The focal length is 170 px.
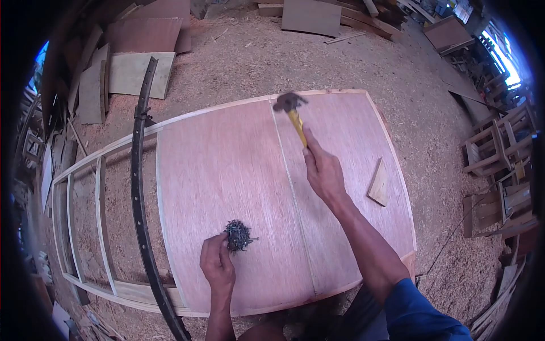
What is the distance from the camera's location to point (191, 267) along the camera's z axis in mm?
421

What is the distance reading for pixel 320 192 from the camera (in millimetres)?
361

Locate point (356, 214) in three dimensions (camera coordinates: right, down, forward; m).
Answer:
(0.167, 0.085, 0.336)

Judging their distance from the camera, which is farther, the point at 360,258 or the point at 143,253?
the point at 143,253

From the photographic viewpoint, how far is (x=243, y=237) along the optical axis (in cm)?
43.9

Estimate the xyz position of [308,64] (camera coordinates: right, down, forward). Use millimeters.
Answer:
(167, -606, 811)

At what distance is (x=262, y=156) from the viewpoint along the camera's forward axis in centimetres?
52.1

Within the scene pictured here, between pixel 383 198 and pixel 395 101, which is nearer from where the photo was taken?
pixel 383 198

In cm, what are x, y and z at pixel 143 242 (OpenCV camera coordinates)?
(-41.2, 20.8, 38.8)

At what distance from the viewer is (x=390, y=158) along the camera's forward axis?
0.553 meters

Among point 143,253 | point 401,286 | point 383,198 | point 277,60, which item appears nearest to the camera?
point 401,286

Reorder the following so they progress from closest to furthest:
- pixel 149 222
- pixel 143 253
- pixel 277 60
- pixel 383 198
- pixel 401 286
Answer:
1. pixel 401 286
2. pixel 143 253
3. pixel 383 198
4. pixel 149 222
5. pixel 277 60

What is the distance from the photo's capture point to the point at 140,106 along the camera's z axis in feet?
1.524

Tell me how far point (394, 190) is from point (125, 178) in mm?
1193

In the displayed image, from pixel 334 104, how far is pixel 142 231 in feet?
2.584

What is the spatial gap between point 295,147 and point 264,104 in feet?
0.626

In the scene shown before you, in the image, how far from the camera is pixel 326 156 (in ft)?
1.182

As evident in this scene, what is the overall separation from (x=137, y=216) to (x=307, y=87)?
2.901 feet

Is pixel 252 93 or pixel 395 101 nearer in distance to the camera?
pixel 252 93

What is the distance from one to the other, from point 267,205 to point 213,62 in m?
0.807

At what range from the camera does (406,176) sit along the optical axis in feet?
2.395

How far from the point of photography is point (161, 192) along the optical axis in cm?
47.0

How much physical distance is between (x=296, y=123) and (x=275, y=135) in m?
0.157
